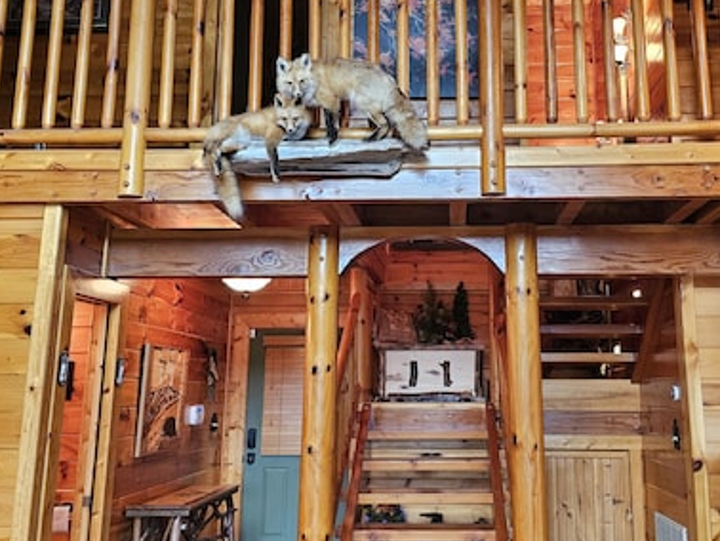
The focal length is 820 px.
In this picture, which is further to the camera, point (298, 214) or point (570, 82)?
point (570, 82)

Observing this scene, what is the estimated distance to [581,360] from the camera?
570 cm

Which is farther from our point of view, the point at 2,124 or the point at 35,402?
the point at 2,124

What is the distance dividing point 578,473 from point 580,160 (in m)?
3.15

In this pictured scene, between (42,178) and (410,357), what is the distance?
3.26m

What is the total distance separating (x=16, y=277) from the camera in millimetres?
3838

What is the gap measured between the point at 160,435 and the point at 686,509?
3.48 metres

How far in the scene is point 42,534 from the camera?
3803mm

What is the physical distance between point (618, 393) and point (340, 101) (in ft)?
11.6

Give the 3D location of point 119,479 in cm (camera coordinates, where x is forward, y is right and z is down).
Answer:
(524, -148, 128)

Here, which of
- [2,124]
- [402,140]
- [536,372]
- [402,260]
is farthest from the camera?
[402,260]

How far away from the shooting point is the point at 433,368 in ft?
20.4

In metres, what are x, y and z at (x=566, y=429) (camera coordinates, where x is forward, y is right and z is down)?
(5.86, 1.49, 1.14)

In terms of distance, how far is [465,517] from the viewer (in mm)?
5374

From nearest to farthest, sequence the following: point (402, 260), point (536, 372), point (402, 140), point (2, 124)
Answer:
point (402, 140), point (536, 372), point (2, 124), point (402, 260)

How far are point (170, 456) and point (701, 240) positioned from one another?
406 centimetres

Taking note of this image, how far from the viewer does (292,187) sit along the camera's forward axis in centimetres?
357

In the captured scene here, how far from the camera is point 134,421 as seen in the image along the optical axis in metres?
5.43

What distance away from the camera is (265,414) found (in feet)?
24.7

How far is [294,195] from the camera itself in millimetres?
3568

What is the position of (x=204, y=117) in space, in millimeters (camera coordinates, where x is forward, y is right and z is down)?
(5116, -964, -960)

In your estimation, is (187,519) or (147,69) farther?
(187,519)

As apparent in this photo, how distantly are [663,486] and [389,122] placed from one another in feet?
10.7
